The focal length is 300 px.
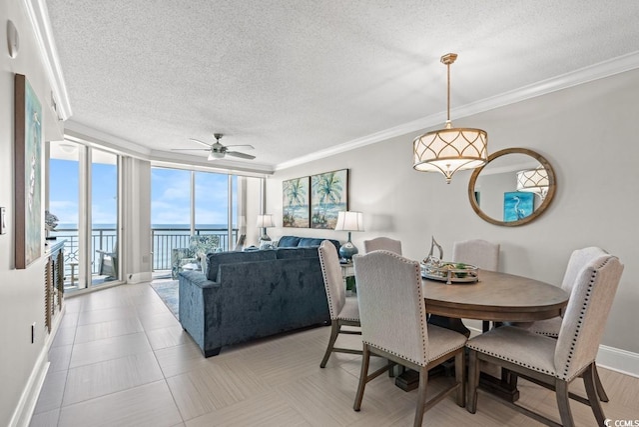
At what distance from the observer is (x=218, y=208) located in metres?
7.14

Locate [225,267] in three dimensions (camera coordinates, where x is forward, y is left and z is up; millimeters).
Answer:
(2791, 877, -501)

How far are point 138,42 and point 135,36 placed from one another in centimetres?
7

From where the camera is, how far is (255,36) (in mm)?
2119

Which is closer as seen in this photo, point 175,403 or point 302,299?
point 175,403

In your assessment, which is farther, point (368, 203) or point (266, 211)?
point (266, 211)

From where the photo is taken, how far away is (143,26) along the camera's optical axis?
204cm

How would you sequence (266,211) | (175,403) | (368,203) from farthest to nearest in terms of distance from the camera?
(266,211), (368,203), (175,403)

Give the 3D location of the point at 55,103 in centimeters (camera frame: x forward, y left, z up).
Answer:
(302, 265, 110)

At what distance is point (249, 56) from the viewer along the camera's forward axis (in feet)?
7.81

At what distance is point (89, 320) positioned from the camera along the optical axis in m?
3.54

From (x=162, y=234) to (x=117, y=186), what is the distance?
1.71 m

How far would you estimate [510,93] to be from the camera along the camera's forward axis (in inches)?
120

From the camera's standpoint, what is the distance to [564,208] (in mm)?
2740

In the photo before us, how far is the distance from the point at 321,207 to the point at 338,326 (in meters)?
3.27

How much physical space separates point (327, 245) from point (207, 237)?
480 cm

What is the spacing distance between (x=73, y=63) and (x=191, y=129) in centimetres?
182

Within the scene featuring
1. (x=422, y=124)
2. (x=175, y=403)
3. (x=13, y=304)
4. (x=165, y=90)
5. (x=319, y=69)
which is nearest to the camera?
(x=13, y=304)

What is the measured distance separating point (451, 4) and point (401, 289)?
172 cm

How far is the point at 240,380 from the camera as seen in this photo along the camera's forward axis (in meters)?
2.31

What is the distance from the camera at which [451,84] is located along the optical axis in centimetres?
289

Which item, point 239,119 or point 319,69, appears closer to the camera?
point 319,69

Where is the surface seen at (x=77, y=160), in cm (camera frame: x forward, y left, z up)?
(467, 376, 82)
